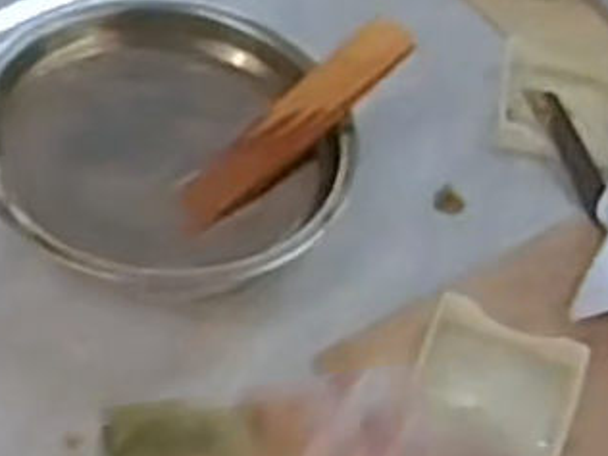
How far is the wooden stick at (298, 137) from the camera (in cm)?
62.1
